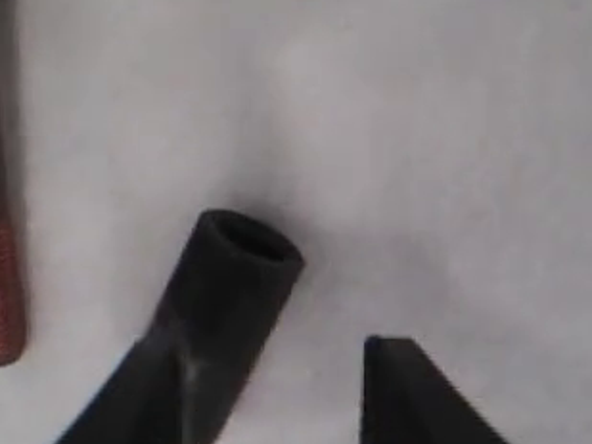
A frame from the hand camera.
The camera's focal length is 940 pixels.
| sensor-to-sleeve at pixel (232,293) distance (inches) | 5.5 |
| sensor-to-spot at (361,131) distance (inches) | 5.6 |
| sensor-to-spot at (228,356) distance (inches) | 5.7 |
| sensor-to-spot at (163,414) distance (inches) | 3.9 |
